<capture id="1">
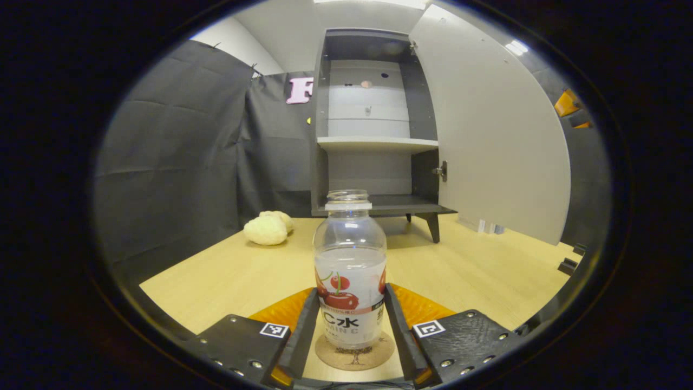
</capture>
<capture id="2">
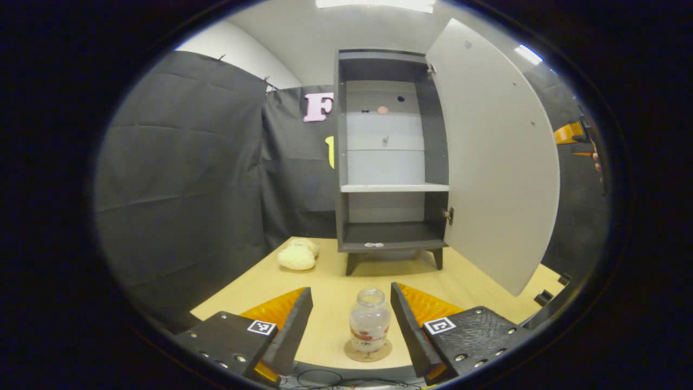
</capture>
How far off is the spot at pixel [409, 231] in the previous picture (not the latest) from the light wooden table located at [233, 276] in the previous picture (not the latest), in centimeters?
I get 58.2 cm.
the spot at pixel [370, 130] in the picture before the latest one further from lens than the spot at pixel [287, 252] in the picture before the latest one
yes
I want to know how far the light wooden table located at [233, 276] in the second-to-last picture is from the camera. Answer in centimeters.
It's 30.0 cm away.
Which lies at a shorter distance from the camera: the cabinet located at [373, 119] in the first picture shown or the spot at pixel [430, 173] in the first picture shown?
The spot at pixel [430, 173] in the first picture shown sits closer.
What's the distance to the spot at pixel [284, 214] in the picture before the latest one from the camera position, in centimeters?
Close to 61.0 cm.
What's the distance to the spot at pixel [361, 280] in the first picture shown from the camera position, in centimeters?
About 11.4 cm from the camera.
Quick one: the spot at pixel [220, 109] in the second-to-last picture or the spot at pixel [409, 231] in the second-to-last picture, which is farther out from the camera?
The spot at pixel [220, 109] in the second-to-last picture, it's more distant.
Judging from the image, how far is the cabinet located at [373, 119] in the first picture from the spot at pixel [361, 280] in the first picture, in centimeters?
Roughly 75.6 cm in a straight line.
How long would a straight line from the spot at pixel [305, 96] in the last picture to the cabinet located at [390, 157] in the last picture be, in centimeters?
Looks like 110.4 cm.
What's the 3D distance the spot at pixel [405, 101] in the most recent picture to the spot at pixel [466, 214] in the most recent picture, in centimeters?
It's about 72.6 cm.
